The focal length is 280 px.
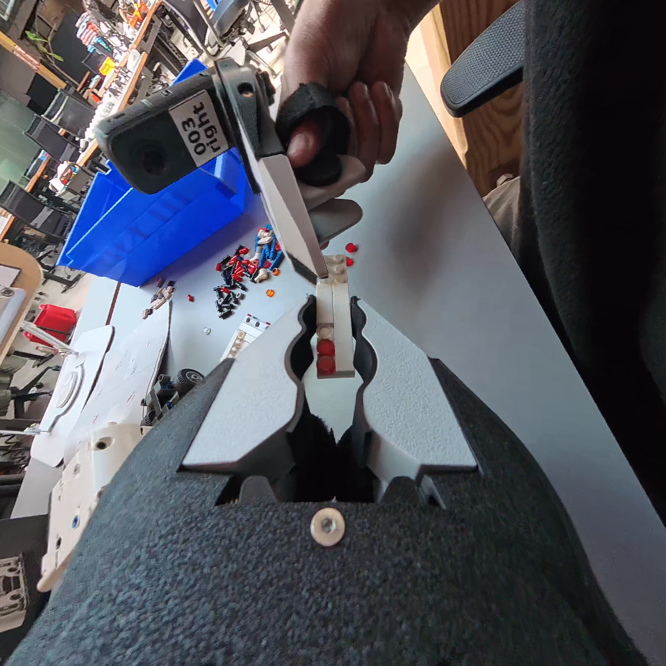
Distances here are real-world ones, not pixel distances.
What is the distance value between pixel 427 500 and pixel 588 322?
0.120 m

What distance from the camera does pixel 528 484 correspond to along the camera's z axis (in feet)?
0.198

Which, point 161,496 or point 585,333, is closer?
point 161,496

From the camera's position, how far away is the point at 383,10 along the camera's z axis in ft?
0.568

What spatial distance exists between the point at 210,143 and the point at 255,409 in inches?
8.66

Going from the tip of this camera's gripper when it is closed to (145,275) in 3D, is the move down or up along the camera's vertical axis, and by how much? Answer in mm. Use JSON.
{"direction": "up", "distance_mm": 80}

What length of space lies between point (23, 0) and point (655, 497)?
26.449ft

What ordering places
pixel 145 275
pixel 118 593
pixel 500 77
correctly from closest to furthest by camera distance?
pixel 118 593 < pixel 500 77 < pixel 145 275

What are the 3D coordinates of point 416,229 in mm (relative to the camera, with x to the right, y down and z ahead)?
(64, -79, 213)

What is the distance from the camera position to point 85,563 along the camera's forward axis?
0.158ft

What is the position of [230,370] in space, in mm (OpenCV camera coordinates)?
(-33, 12, 90)

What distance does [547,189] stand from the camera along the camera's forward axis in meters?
0.111

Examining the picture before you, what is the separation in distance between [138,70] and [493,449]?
393.0 cm

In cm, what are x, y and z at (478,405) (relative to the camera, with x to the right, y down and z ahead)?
(4.1, 2.0, 7.9)

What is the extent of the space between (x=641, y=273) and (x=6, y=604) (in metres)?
0.563

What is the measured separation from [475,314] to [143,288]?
0.512 m

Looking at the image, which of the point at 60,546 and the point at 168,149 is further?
the point at 168,149

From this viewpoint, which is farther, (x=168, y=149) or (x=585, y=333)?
(x=168, y=149)

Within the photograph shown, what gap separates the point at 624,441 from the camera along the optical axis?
12.6 centimetres

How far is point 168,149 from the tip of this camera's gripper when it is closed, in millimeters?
163

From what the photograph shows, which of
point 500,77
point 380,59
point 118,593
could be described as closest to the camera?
point 118,593

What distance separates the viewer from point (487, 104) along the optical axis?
633mm

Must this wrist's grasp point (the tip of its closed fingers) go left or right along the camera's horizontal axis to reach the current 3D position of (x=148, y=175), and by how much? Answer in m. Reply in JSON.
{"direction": "left", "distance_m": 0.127}

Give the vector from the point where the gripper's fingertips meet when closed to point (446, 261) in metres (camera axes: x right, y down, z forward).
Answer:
(0.078, -0.034, 0.038)

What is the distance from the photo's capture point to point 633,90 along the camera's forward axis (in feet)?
0.269

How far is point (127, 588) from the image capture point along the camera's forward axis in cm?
4.3

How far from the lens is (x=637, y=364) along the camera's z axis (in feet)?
0.382
